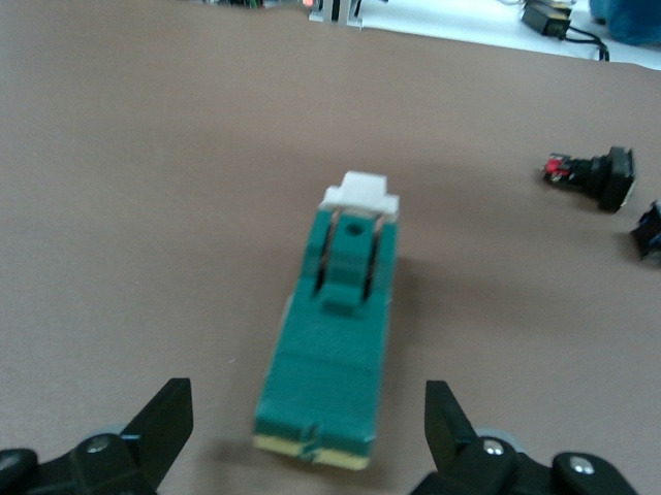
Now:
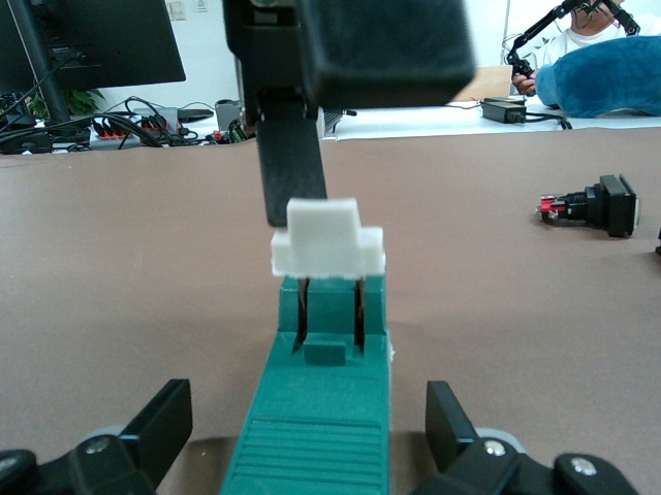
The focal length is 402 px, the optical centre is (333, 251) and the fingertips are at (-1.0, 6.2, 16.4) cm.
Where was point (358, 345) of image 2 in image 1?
[365, 299]
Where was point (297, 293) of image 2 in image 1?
[323, 243]
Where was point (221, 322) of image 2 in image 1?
[241, 239]
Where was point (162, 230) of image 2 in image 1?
[178, 121]
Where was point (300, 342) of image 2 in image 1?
[317, 289]
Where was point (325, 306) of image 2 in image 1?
[344, 261]
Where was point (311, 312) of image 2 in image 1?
[331, 265]
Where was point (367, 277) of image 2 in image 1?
[382, 238]
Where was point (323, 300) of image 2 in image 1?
[343, 255]
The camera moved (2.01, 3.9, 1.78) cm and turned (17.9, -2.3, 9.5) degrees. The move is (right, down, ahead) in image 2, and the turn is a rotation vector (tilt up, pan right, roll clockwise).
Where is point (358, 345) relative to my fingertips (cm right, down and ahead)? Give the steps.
Match in image 1: (365, 299)
Lens distortion: small
With the camera's turn undone = (365, 299) rotated by (-17.9, 2.3, -9.5) degrees = (404, 428)
Disparity in y = 428 − 345 = 83 px
Pixels from centre = 428 − 251 = 177 px
Depth = (focal length × move down − pixels from centre × move ahead) / disparity = (402 × 3.9 − 177 × 1.78) / 83 = (1567.8 − 315.06) / 83 = 1252.74 / 83 = 15.1 cm
Right of the camera = (x − centre x) × depth / focal length = (358 − 333) × 15.1 / 402 = 0.9 cm
Down from the camera = (y − centre y) × depth / focal length = (345 − 251) × 15.1 / 402 = 3.5 cm
Offset = (right, down, depth) − fingertips = (0.9, 3.5, 15.1) − (-1.0, 6.2, 16.4) = (1.9, -2.7, -1.3) cm
Is that point where the fingertips would close? no
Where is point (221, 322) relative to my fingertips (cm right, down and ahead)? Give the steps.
Match in image 1: (241, 239)
Lens distortion: small
With the camera's turn undone = (241, 239) rotated by (-17.9, 2.3, -9.5) degrees = (264, 382)
Disparity in y = 382 − 322 = 60 px
Pixels from centre = 382 − 251 = 131 px
Depth = (focal length × move down − pixels from centre × move ahead) / disparity = (402 × 3.9 − 131 × 1.78) / 60 = (1567.8 − 233.18) / 60 = 1334.62 / 60 = 22.2 cm
Right of the camera = (x − centre x) × depth / focal length = (221 − 333) × 22.2 / 402 = -6.2 cm
Down from the camera = (y − centre y) × depth / focal length = (322 − 251) × 22.2 / 402 = 3.9 cm
Offset = (right, down, depth) − fingertips = (-6.2, 3.9, 22.2) − (-1.0, 6.2, 16.4) = (-5.2, -2.3, 5.8) cm
Is that point where the fingertips would close? no
